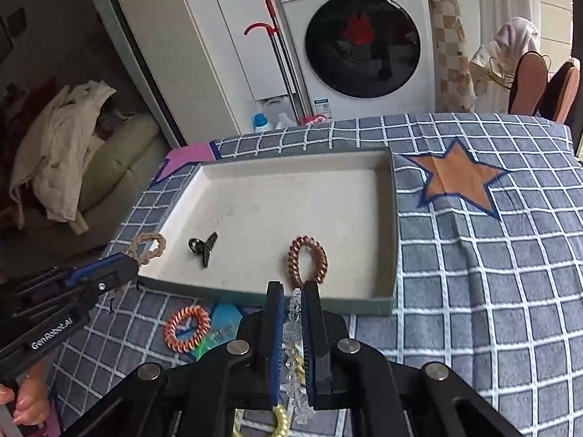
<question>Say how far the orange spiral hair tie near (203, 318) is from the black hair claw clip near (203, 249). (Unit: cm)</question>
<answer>Estimated: 8.7 cm.</answer>
